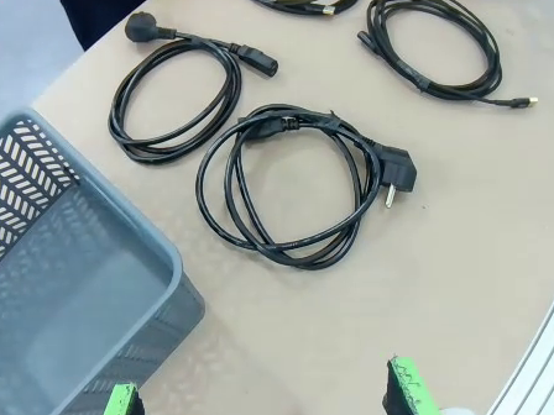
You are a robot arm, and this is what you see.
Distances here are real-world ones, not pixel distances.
For the log: distance between the spot at 327,150 and the spot at 286,347? Tell me briefly.
Answer:
Looks like 19.4 cm.
Camera-to-spot at 210,269 range? Tell me briefly.
Answer:
The spot at 210,269 sits about 39.9 cm away.
What's the camera-distance offset of the spot at 327,150 beyond the spot at 286,347? Tell me briefly.
Answer:
My estimate is 6.8 cm.
Say how far the spot at 508,188 is from the spot at 304,63. Tell me briefly.
Answer:
About 25.5 cm apart.
camera to the spot at 304,63 distance pls
Tell me briefly.
Answer:
I'd estimate 48.2 cm.
Is the gap between the camera and the spot at 313,159 smaller than 30 cm? (Y/N)
Answer:
N
Guess how far the spot at 508,188 is from the lens. Tell me briefly.
Answer:
Around 41.5 cm.
